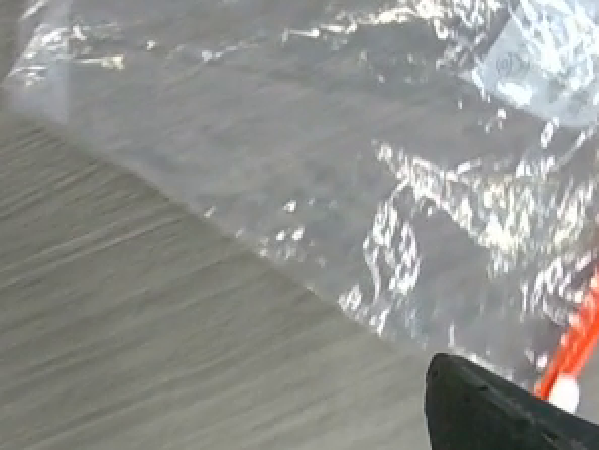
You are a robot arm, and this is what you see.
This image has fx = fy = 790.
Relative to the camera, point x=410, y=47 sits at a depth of 13.3 in.
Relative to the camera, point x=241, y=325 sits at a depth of 12.8 in.
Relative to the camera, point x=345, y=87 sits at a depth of 13.2 in.
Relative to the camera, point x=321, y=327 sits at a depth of 12.9 in.
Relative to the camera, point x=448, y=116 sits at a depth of 13.3 in.
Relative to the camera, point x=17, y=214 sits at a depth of 12.7 in.
